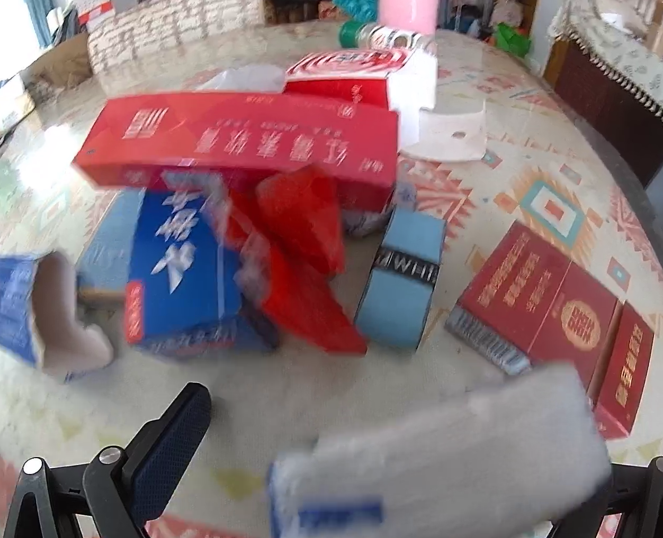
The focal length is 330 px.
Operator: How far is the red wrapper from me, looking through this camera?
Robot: 87 mm
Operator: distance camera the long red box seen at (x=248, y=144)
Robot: 108 mm
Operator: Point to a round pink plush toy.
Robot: I don't see any round pink plush toy in this image.
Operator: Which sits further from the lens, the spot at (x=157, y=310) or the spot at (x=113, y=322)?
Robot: The spot at (x=113, y=322)
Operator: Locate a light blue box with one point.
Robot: (x=402, y=276)
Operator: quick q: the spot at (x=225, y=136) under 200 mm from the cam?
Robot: Yes
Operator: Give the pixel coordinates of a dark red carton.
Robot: (x=539, y=302)
